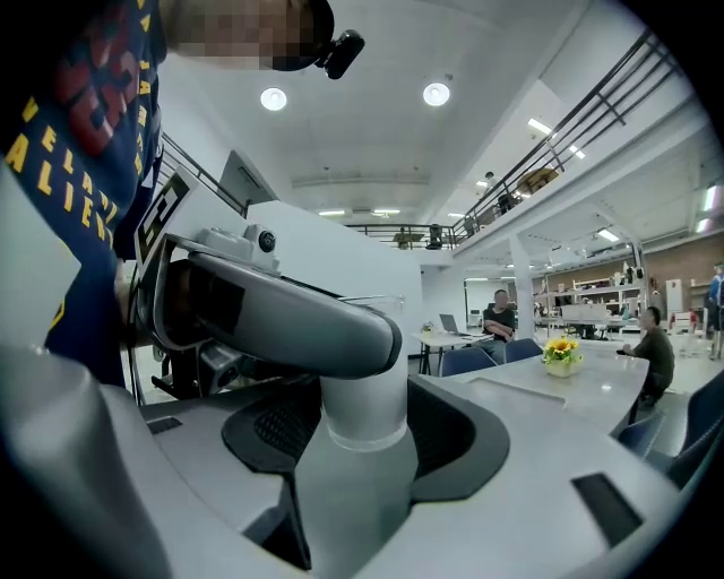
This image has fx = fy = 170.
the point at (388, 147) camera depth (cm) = 418
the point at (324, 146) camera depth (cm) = 410
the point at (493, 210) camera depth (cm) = 323
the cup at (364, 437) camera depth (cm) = 8
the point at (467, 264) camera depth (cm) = 508
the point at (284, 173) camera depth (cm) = 480
